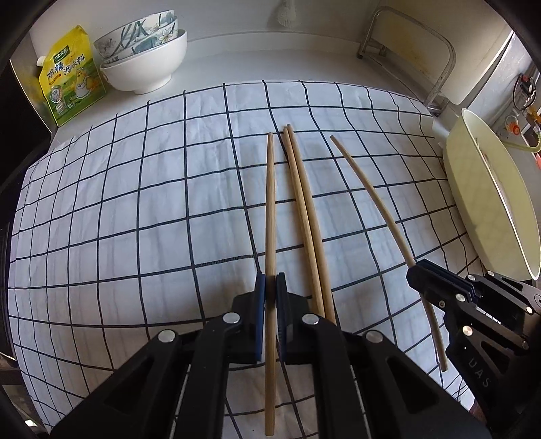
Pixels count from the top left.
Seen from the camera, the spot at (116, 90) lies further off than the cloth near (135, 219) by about 8.0 cm.
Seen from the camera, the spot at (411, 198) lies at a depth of 18.3 cm.
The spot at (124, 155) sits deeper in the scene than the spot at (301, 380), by 5.5 cm.
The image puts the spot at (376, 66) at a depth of 30.4 cm.
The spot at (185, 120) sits 18.9 cm from the camera.
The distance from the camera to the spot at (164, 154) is 17.5 cm.
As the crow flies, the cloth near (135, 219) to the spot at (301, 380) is 18.3 cm.
